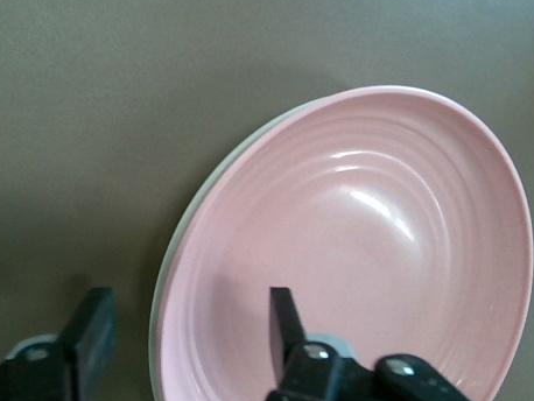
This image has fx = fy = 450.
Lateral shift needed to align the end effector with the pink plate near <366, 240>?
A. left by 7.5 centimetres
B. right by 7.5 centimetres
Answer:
B
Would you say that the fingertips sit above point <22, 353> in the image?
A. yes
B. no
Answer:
A
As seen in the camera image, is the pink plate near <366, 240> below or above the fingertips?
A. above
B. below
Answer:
A
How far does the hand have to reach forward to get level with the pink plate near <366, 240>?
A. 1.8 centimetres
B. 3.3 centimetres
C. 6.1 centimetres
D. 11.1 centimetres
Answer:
B
